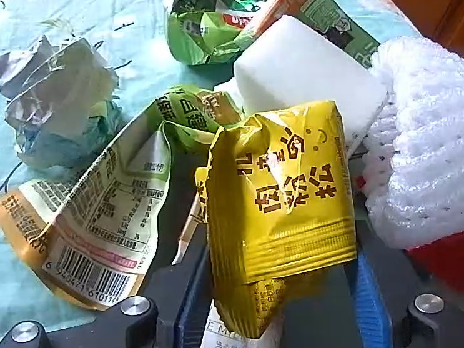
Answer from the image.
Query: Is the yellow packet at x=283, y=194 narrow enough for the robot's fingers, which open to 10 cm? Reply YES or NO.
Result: YES
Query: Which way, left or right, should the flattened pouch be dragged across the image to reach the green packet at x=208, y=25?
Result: right
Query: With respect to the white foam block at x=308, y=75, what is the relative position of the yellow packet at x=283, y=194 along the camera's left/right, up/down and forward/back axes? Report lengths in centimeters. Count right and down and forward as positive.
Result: (-0.8, +3.6, -1.9)
